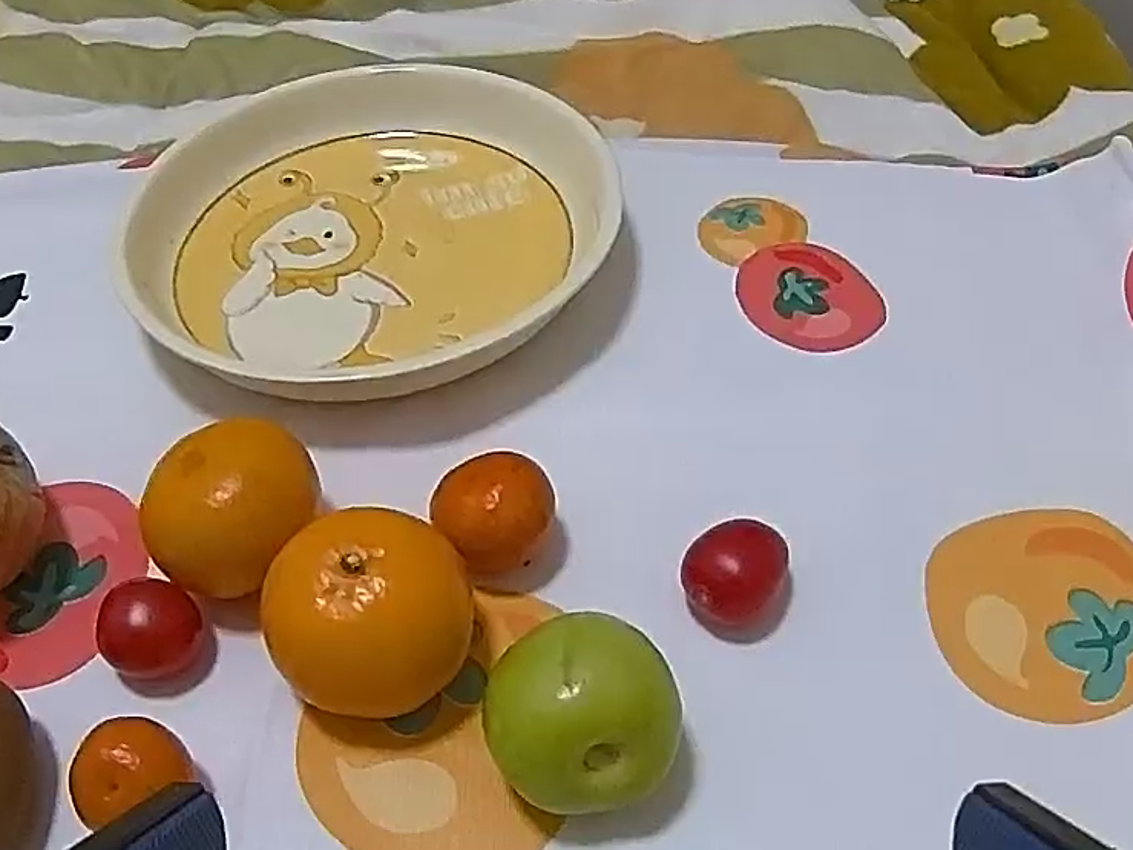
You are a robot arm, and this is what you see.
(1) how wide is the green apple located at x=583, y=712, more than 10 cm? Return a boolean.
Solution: False
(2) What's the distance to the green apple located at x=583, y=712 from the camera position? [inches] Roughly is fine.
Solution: 11 in.
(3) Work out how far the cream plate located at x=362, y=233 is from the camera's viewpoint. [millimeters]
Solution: 451 mm.
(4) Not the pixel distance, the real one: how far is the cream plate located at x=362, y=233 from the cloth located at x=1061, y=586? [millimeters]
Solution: 300 mm.
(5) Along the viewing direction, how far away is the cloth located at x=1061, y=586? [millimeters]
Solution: 355 mm.
